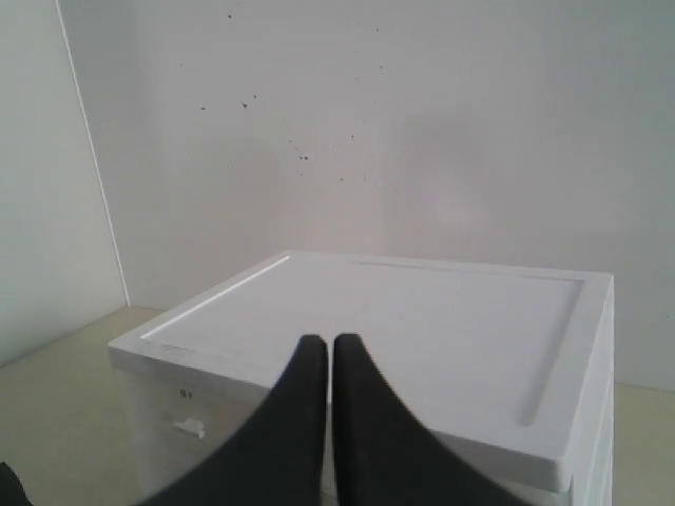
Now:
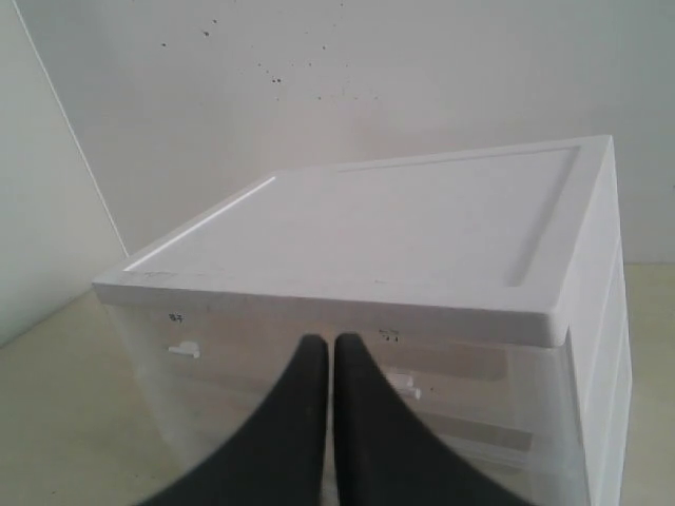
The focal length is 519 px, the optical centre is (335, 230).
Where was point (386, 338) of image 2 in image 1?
hidden
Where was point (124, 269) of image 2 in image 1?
[141, 336]
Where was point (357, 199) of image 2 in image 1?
[372, 297]
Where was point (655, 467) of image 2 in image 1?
out of view
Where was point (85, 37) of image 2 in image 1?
[128, 91]
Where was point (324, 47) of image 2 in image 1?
[353, 137]
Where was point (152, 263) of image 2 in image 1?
[169, 332]
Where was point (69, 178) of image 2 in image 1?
[85, 217]
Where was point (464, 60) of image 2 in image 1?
[483, 169]
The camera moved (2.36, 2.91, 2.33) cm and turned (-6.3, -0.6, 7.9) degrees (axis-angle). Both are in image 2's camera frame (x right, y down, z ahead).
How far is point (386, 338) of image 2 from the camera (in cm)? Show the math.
Match in image 1: hidden, so can't triangulate
Estimated depth ~ 28.2 cm
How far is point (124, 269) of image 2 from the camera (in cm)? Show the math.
Match in image 1: (141, 336)
Lens distortion: small
Corrected for the turn = (141, 336) rotated by (6.3, 0.6, -7.9) degrees = (163, 302)
Shift in x = 163 - 124 = 39 px
Pixels from centre = 163 - 335 = -172 px
Depth = (focal length * move right - pixels from centre * move ahead) / shift = (519 * 2.36 - (-172) * 2.33) / 39 = (1224.84 - (-400.76)) / 39 = 1625.6 / 39 = 41.7 cm
